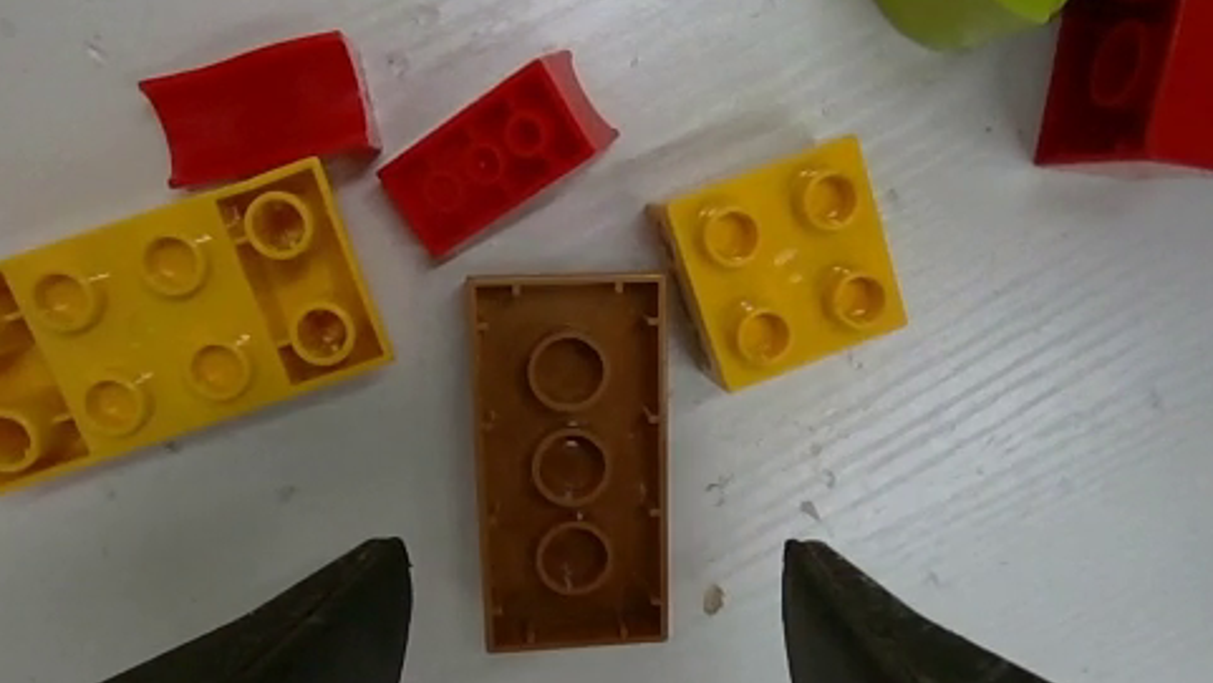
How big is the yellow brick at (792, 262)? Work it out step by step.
True size ≈ 3.2 cm
Edge pixels: (688, 300), (882, 230)
Size in the image = sqrt((882 - 688)^2 + (300 - 230)^2) = 206 px
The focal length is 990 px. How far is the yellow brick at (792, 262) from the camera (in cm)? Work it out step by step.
Distance from the camera = focal length * true size / size in the image = 990 * 3.2 / 206 = 15.4 cm
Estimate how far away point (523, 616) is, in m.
0.170
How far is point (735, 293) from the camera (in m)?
0.152
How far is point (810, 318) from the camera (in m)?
0.155
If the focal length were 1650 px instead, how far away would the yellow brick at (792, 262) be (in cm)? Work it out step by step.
Distance from the camera = focal length * true size / size in the image = 1650 * 3.2 / 206 = 25.6 cm
